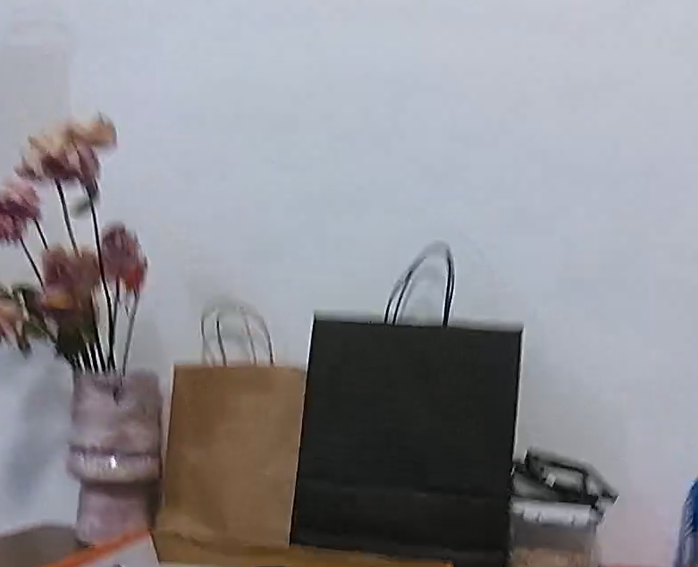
- depth to the spot at pixel (x=102, y=554): 55.8 centimeters.
- shallower of the spot at pixel (x=192, y=34) and the spot at pixel (x=89, y=470): The spot at pixel (x=89, y=470).
- camera proximity the spot at pixel (x=293, y=87) vs the spot at pixel (x=533, y=323): The spot at pixel (x=533, y=323).
